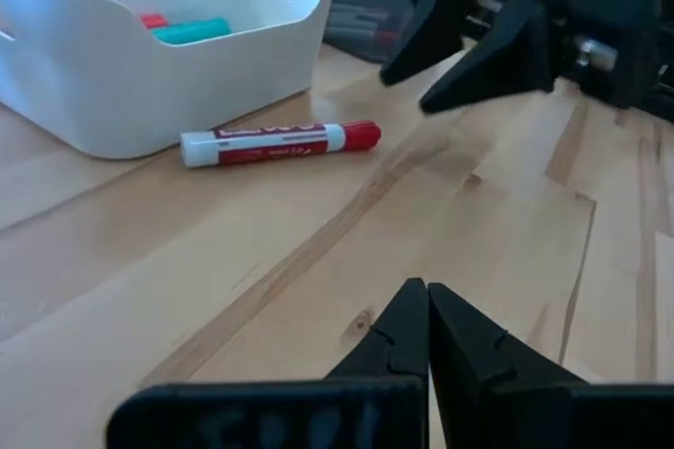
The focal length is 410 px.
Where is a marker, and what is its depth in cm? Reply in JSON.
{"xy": [217, 147], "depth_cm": 21.3}
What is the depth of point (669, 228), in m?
0.292
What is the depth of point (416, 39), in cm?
25.4
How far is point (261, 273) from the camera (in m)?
0.176
